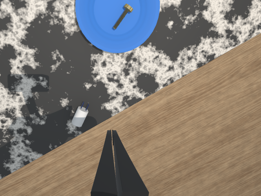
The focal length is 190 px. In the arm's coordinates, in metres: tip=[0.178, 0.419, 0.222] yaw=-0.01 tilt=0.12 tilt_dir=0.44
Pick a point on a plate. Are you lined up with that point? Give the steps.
Plate: pixel (106, 16)
Spot straight below the gripper: (92, 70)
Offset right in the image ≈ 0.030 m
Offset up in the image ≈ 0.113 m
Image right, in the arm's axes = (cos(yaw), sin(yaw)) = (cos(-0.01), sin(-0.01)) = (1.000, -0.010)
Image up, in the arm's axes = (-sin(yaw), cos(yaw)) = (0.010, 1.000)
Move = offset right × image right + offset up × image up = 0.030 × (1.000, -0.010) + 0.113 × (0.010, 1.000) = (0.031, 0.113) m
New position = tip + move = (0.178, 0.419) + (0.031, 0.113) = (0.209, 0.532) m
Distance to move = √(0.031² + 0.113²) = 0.117 m
Lined up (within 0.02 m)? 0.117 ≥ 0.02, so no
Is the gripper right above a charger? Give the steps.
Charger: pixel (80, 116)
Spot straight below the gripper: (92, 70)
Offset right in the image ≈ -0.032 m
Offset up in the image ≈ -0.101 m
Image right, in the arm's axes = (cos(yaw), sin(yaw)) = (cos(-0.01), sin(-0.01)) = (1.000, -0.010)
Image up, in the arm's axes = (-sin(yaw), cos(yaw)) = (0.010, 1.000)
Move = offset right × image right + offset up × image up = -0.032 × (1.000, -0.010) + (-0.101) × (0.010, 1.000) = (-0.033, -0.101) m
New position = tip + move = (0.178, 0.419) + (-0.033, -0.101) = (0.145, 0.318) m
Distance to move = √((-0.033)² + (-0.101)²) = 0.106 m
Lined up (within 0.02 m)? 0.106 ≥ 0.02, so no
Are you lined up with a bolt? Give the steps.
Bolt: pixel (123, 14)
Spot straight below the gripper: (92, 70)
Offset right in the image ≈ 0.063 m
Offset up in the image ≈ 0.117 m
Image right, in the arm's axes = (cos(yaw), sin(yaw)) = (cos(-0.01), sin(-0.01)) = (1.000, -0.010)
Image up, in the arm's axes = (-sin(yaw), cos(yaw)) = (0.010, 1.000)
Move = offset right × image right + offset up × image up = 0.063 × (1.000, -0.010) + 0.117 × (0.010, 1.000) = (0.064, 0.116) m
New position = tip + move = (0.178, 0.419) + (0.064, 0.116) = (0.242, 0.535) m
Distance to move = √(0.064² + 0.116²) = 0.132 m
Lined up (within 0.02 m)? 0.132 ≥ 0.02, so no
